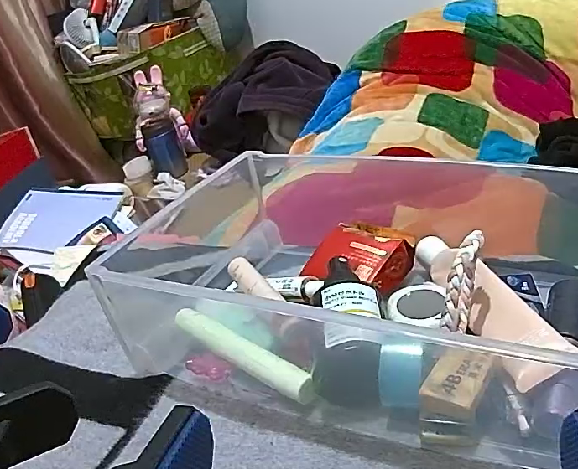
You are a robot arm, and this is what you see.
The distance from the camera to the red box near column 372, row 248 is 31.7 cm.
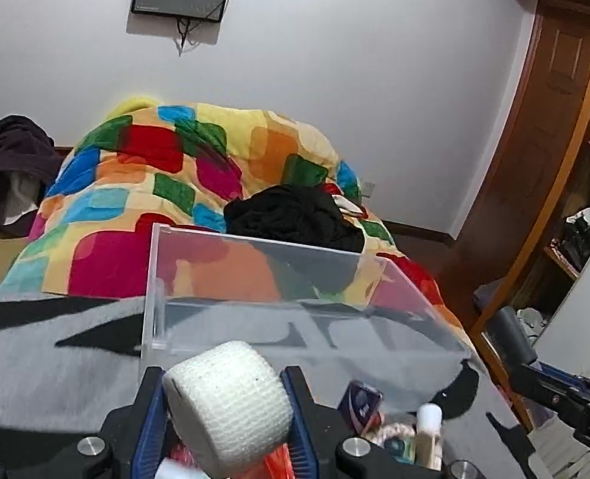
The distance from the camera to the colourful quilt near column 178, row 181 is 77.5 cm.
